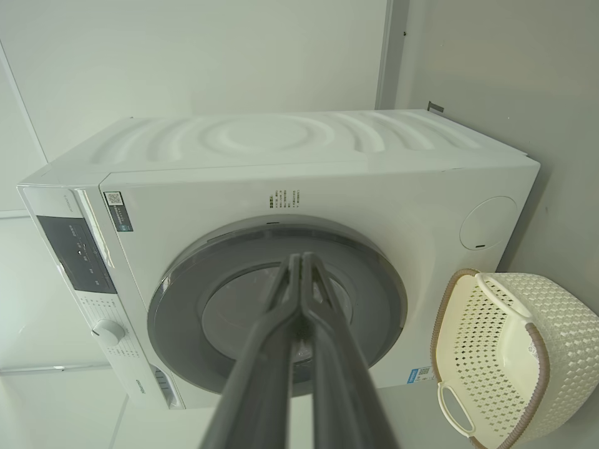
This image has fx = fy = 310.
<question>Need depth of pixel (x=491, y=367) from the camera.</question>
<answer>approx. 62.3 cm</answer>
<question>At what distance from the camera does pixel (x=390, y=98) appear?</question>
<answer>approx. 103.3 cm</answer>
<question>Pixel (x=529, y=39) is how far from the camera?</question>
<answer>approx. 54.0 cm</answer>
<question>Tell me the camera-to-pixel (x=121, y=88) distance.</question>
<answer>approx. 91.5 cm</answer>
